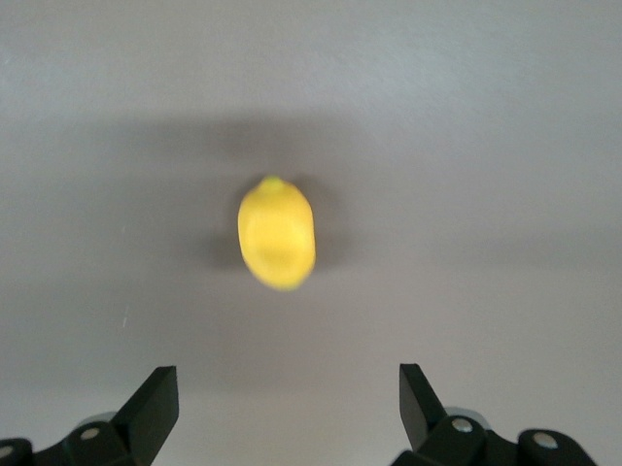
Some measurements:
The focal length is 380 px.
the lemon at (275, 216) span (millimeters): 93
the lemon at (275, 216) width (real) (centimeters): 5.8
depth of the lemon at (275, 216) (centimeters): 28.2
